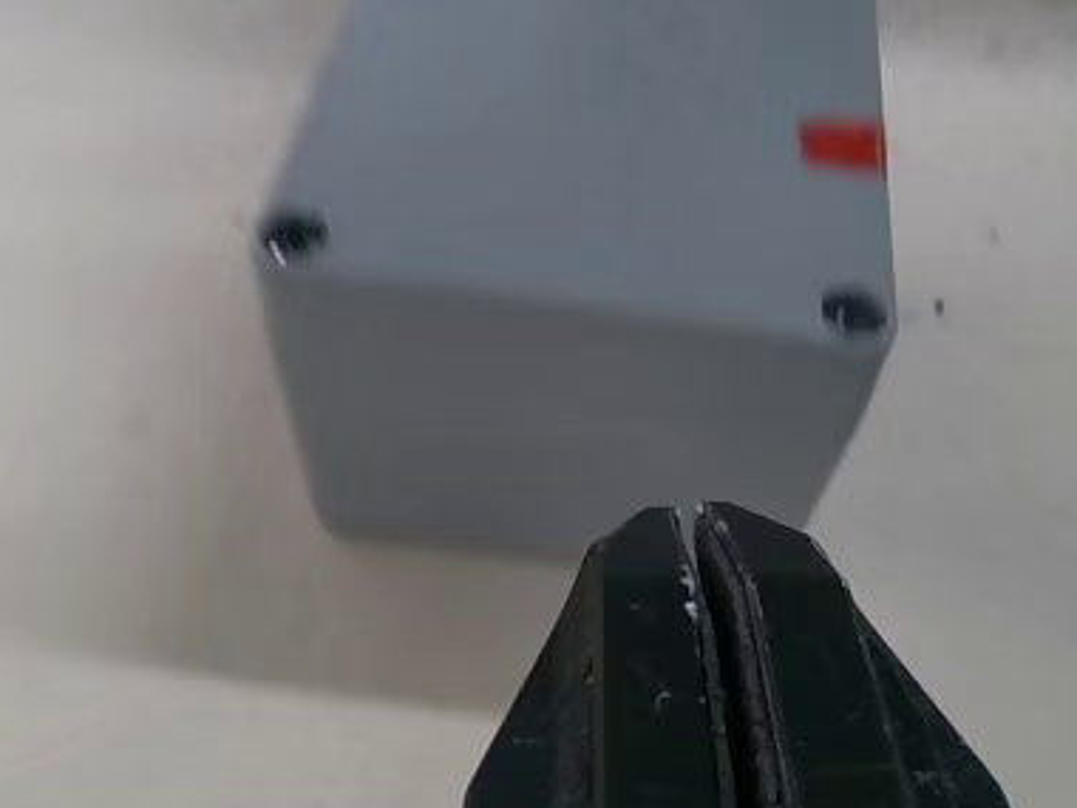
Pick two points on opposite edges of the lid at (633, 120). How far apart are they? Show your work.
Actual span ≈ 6.8 cm
Edge pixels: (320, 79), (882, 153)
Span in the image = sqrt((882 - 320)^2 + (153 - 79)^2) = 567 px
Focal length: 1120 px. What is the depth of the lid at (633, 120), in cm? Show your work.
Distance from the camera = focal length * actual span / span in the image = 1120 * 6.8 / 567 = 13.4 cm
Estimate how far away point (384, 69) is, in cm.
13.5
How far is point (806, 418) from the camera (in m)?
0.130
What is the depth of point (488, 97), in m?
0.133
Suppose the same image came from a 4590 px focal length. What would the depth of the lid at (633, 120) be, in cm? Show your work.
Distance from the camera = focal length * actual span / span in the image = 4590 * 6.8 / 567 = 55.0 cm
